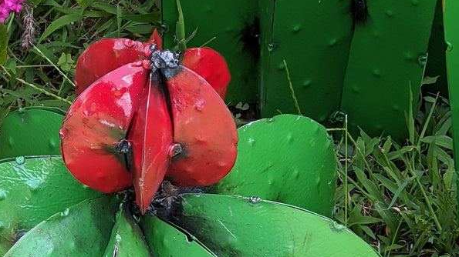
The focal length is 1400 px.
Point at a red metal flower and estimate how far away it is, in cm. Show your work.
Location: (149, 118)
Edge pixels: (62, 125), (230, 114)
Apparent size = √((230 − 62)² + (125 − 114)²) = 168 px
Real size ≈ 12.3 cm
Distance from the camera = focal length × real size / apparent size = 1400 × 12.3 / 168 = 102.5 cm
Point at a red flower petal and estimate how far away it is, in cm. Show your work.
Location: (151, 141)
Edge pixels: (144, 211), (154, 72)
Apparent size = √((154 − 144)² + (211 − 72)²) = 139 px
Real size ≈ 10.0 cm
Distance from the camera = focal length × real size / apparent size = 1400 × 10.0 / 139 = 100.7 cm
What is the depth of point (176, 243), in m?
1.06
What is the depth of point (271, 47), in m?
1.47
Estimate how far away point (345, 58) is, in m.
1.52
